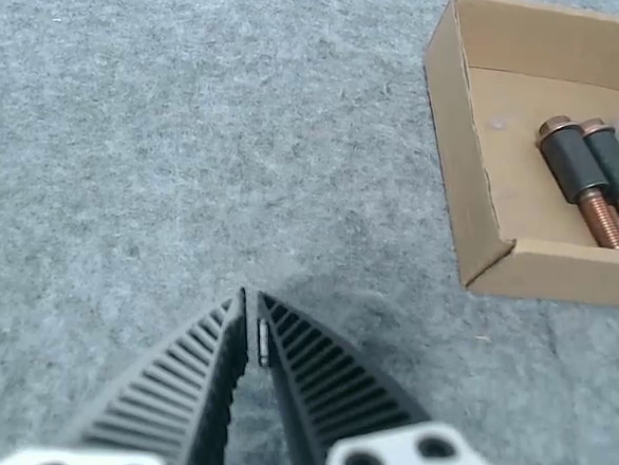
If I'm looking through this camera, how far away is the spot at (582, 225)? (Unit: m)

0.228

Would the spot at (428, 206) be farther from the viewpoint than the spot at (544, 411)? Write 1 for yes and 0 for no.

1

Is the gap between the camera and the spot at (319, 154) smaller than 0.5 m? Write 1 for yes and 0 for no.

1

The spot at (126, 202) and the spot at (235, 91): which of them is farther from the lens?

spot at (235, 91)

